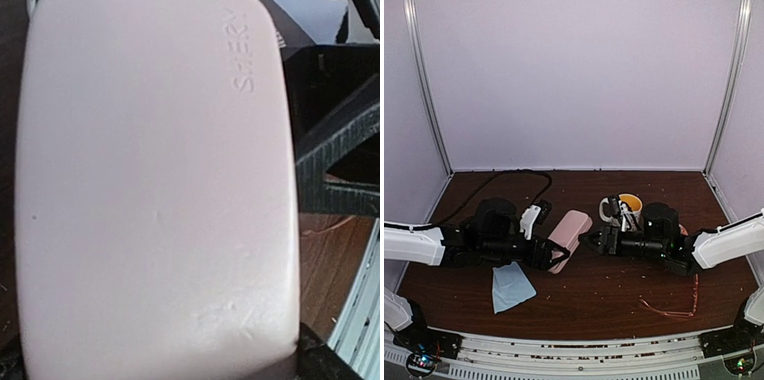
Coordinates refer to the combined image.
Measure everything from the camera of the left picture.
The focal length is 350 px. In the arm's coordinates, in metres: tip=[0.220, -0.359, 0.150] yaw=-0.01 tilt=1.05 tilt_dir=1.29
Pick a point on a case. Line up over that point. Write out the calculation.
Case: pixel (157, 176)
Going straight down, the gripper lands at: (167, 345)
Error right in the image ≈ -0.019 m
Error up in the image ≈ 0.034 m
Image right, in the arm's axes = (cos(yaw), sin(yaw)) = (cos(-0.01), sin(-0.01)) = (1.000, -0.010)
Image up, in the arm's axes = (-sin(yaw), cos(yaw)) = (0.010, 1.000)
Move = error right × image right + error up × image up = -0.019 × (1.000, -0.010) + 0.034 × (0.010, 1.000) = (-0.019, 0.034) m
Goal = tip + move = (0.220, -0.359) + (-0.019, 0.034) = (0.201, -0.325) m
Distance to move = √((-0.019)² + 0.034²) = 0.039 m
Lined up already (within 0.02 m)? 0.039 ≥ 0.02, so no
